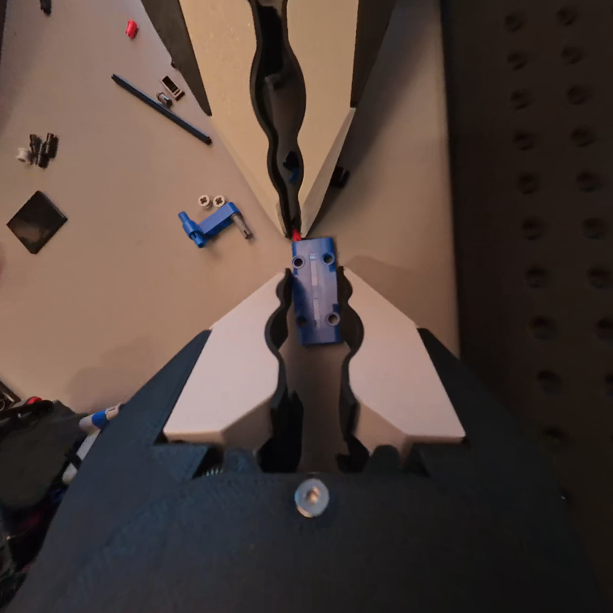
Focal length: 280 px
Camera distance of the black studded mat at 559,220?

4.5 inches.

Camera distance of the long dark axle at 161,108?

7.2 inches.

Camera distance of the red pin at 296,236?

6.1 inches.

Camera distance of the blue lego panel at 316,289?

5.7 inches.

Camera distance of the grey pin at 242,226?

6.2 inches.

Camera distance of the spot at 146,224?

7.0 inches.

